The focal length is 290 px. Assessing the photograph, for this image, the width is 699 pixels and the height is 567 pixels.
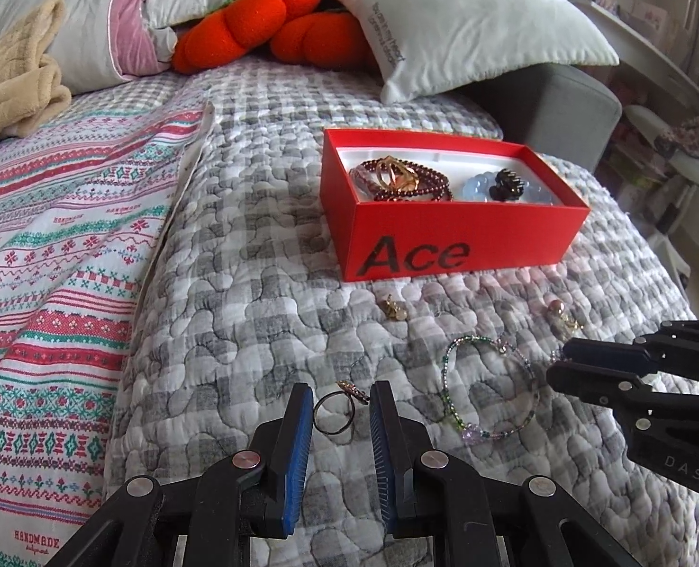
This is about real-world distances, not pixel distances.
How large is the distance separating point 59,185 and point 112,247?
8.92 inches

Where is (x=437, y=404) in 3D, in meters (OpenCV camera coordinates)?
(0.043, 0.059, 0.161)

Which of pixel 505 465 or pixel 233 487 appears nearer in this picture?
pixel 233 487

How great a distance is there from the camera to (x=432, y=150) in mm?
253

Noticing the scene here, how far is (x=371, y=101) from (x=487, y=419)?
45.9 cm

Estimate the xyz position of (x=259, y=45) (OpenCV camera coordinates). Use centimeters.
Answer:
(-18.8, -50.7, 60.0)

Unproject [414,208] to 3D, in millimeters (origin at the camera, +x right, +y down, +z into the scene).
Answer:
(34, -39, 179)

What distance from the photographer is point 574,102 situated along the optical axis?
1.298ft

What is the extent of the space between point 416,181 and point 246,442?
17.8 centimetres

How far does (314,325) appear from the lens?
0.187 metres

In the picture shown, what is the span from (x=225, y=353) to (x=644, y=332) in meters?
0.312

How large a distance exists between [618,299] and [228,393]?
298 mm

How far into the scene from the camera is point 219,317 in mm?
184

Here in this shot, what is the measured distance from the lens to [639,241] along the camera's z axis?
31.3cm

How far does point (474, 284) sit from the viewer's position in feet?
0.736

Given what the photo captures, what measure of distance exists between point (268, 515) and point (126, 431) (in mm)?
134

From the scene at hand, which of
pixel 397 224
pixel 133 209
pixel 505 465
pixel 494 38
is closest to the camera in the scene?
pixel 505 465

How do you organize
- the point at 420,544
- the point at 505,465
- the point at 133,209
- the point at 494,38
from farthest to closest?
the point at 494,38
the point at 133,209
the point at 505,465
the point at 420,544

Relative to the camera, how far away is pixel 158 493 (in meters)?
0.060

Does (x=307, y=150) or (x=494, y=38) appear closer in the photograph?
(x=307, y=150)

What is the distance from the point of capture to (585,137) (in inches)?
17.38

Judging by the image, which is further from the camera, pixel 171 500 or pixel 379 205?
pixel 379 205

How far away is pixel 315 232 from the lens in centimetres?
23.8
